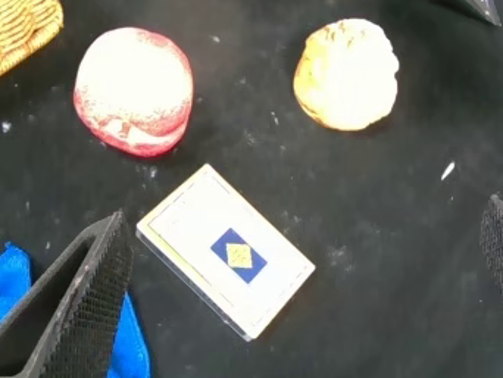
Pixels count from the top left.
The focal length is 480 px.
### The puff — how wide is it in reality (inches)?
Approximately 2.9 in

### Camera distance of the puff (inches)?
Approximately 13.1 in

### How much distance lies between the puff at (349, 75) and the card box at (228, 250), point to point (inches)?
Approximately 6.0 in

